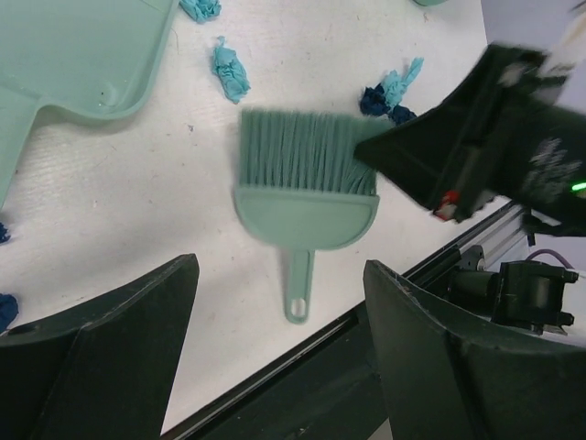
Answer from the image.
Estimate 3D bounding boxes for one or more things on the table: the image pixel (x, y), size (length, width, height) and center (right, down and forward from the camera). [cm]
- light blue crumpled paper: [226, 65]; [4.9, 2.3, 1.8]; [-5.3, -12.7, 30.3] cm

